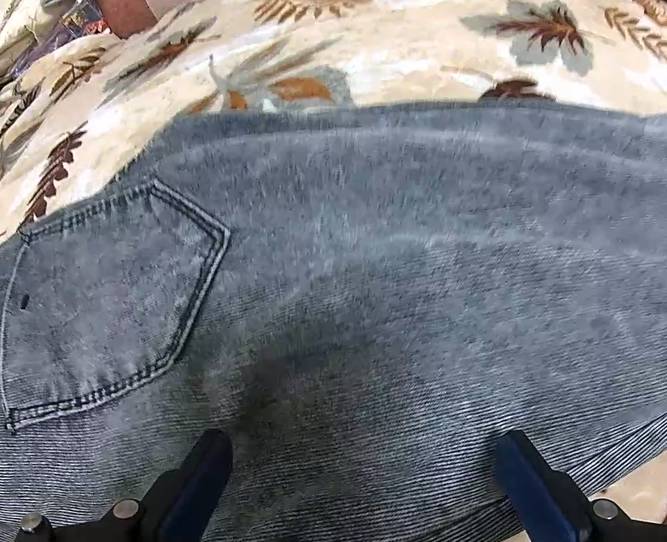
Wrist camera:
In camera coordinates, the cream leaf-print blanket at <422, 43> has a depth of 9.3 inches.
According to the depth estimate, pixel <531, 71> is 8.1 inches from the camera.
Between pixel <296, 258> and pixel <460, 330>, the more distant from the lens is pixel <296, 258>.
